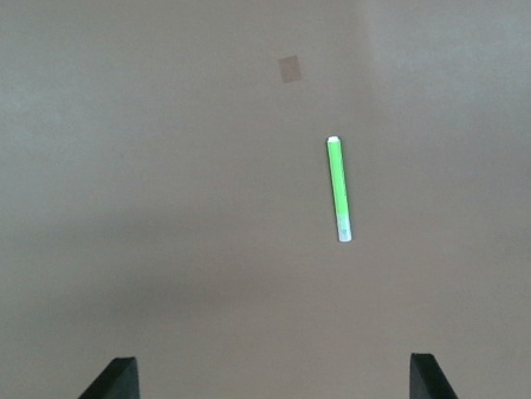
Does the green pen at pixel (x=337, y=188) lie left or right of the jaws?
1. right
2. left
1. right
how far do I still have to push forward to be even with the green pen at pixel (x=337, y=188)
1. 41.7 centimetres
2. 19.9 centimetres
1. 41.7 centimetres
